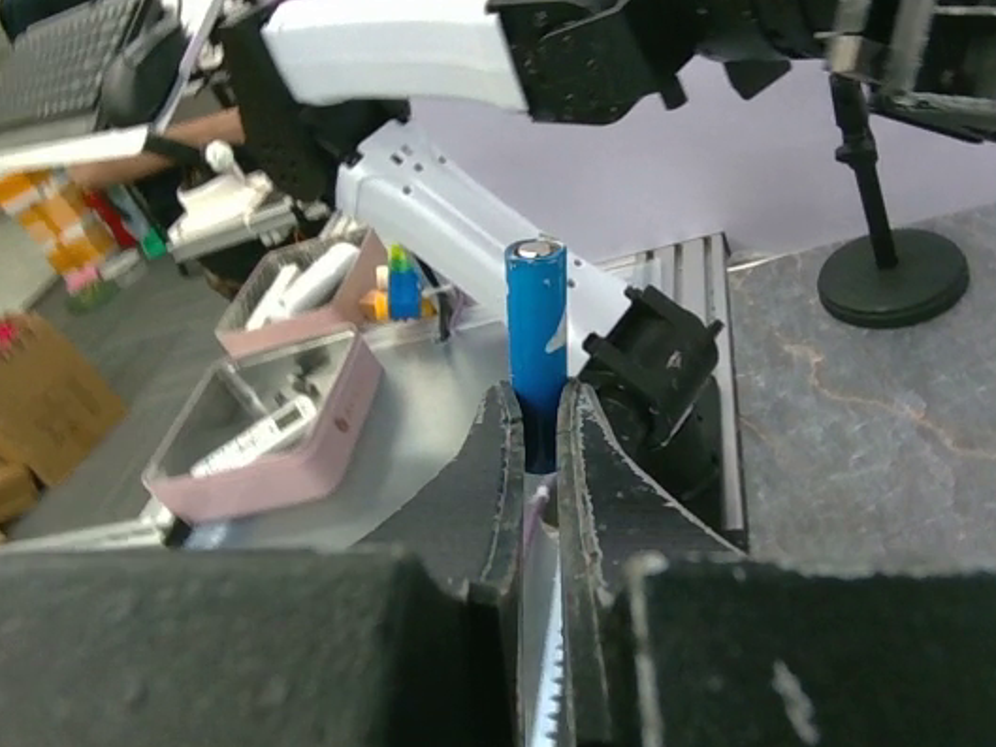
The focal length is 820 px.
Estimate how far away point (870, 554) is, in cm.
48.2
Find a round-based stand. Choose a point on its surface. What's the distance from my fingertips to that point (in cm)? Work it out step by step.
Where the fingertips would meet: pixel (545, 401), depth ≈ 14.9 cm
Round-based stand: pixel (899, 296), depth ≈ 62.4 cm
Ahead = object depth - fingertip depth = 62.4 - 14.9 = 47.5 cm
Right of the fingertips ≈ 26.7 cm
Down from the fingertips ≈ -2.5 cm
Distance = √(ahead² + right² + down²) = √(47.5² + 26.7² + (-2.5)²) = 54.5 cm
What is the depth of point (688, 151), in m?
0.769
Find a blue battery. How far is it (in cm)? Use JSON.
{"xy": [537, 256], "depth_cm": 13.2}
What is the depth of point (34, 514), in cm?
243.6
